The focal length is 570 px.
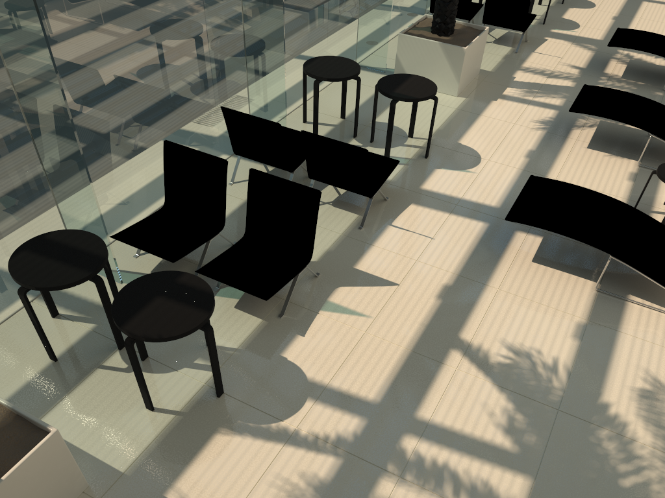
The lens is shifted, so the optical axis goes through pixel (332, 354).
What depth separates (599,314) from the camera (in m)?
5.06

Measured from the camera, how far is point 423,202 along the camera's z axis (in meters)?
6.18

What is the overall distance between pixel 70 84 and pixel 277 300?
7.70ft

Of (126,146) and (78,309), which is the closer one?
(78,309)

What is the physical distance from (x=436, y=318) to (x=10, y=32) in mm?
3725

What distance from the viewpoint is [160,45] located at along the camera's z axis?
5.11m

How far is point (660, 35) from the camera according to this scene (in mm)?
8756

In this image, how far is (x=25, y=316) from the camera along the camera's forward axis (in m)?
4.79

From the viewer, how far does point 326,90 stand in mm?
8050

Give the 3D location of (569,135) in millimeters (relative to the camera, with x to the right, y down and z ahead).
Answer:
(3098, -2862, 7389)

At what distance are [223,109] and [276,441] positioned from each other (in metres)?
3.55

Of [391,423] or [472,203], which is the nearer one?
[391,423]

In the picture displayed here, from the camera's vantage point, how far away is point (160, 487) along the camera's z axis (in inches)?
148

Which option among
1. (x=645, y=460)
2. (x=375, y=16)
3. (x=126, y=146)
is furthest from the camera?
(x=375, y=16)

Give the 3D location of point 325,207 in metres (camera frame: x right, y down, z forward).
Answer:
(-0.08, -1.58, 6.06)

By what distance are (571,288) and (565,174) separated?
84.4 inches

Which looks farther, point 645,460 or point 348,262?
point 348,262

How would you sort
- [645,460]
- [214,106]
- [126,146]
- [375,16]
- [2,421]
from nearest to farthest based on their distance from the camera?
1. [2,421]
2. [645,460]
3. [126,146]
4. [214,106]
5. [375,16]

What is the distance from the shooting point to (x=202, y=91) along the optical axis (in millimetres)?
5845

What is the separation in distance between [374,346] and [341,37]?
549cm

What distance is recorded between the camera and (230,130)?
587cm

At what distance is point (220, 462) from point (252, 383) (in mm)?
727

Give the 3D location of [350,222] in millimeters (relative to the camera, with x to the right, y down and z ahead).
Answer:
(185, -1367, 5879)
